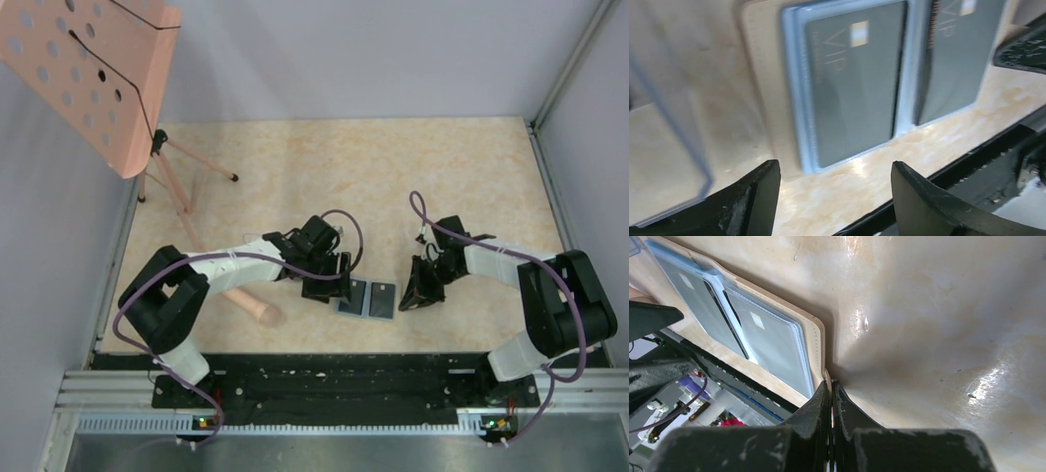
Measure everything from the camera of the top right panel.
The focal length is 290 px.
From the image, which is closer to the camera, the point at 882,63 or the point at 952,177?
the point at 882,63

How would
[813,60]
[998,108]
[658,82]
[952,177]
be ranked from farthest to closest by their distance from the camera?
[952,177] → [998,108] → [813,60] → [658,82]

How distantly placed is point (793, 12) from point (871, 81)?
5.9 centimetres

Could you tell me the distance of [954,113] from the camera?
0.22 m

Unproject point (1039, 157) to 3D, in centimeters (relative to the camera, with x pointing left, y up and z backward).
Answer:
(-22.8, -4.5, -33.0)

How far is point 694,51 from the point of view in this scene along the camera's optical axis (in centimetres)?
11.5

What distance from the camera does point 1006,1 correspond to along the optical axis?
182mm

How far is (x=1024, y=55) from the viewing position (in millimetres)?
188

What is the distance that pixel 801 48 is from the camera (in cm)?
13.5

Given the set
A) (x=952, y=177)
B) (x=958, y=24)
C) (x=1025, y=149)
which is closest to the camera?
(x=958, y=24)

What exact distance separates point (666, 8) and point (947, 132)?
0.20 meters

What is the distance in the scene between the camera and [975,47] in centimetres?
18.5

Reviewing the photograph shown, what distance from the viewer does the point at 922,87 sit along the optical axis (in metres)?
0.18

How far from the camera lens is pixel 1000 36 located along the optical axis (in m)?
0.20

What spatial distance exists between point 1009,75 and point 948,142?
7.0cm

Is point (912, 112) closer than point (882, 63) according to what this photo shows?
No

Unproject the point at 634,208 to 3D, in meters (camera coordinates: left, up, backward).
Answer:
(0.099, -0.044, -0.138)

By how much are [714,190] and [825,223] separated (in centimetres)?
9.7

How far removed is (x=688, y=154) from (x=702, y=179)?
19 millimetres

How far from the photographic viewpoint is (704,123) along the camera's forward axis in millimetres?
133

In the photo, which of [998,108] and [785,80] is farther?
[998,108]

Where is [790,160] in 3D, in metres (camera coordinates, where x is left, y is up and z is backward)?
(0.027, -0.025, -0.170)
